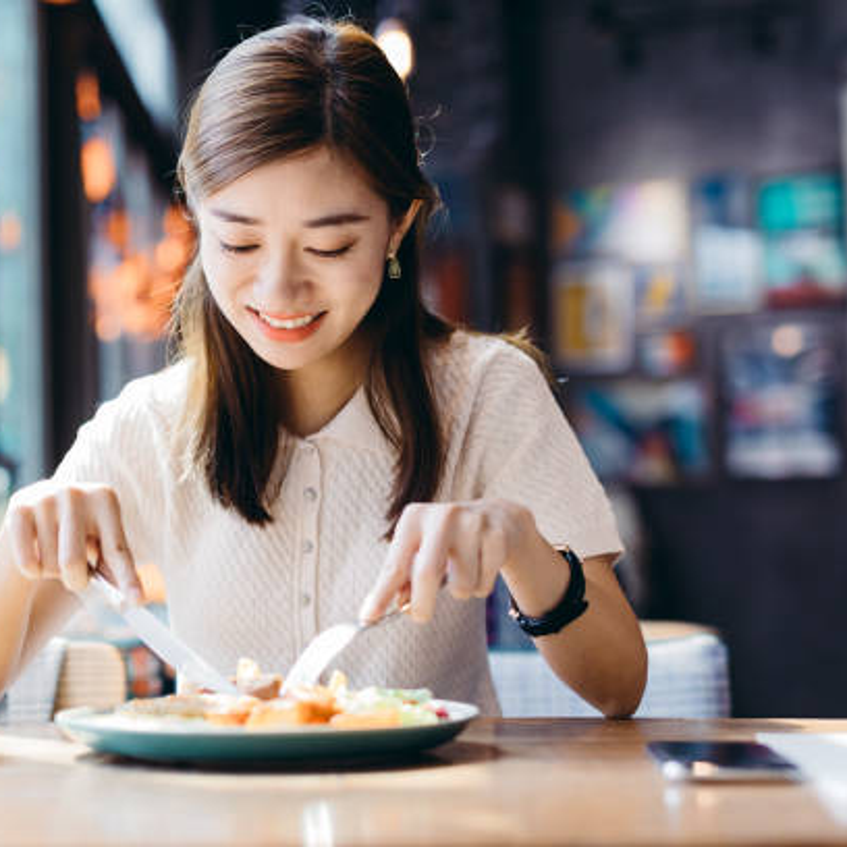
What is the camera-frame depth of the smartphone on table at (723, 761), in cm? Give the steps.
Edge pixels: (655, 762), (790, 762)
Actual size across the view ≈ 8.3 cm
Size in pixels = 790 − 655 = 135 px
Focal length ≈ 1300 px
Depth = focal length × actual size / size in pixels = 1300 × 8.3 / 135 = 79.9 cm
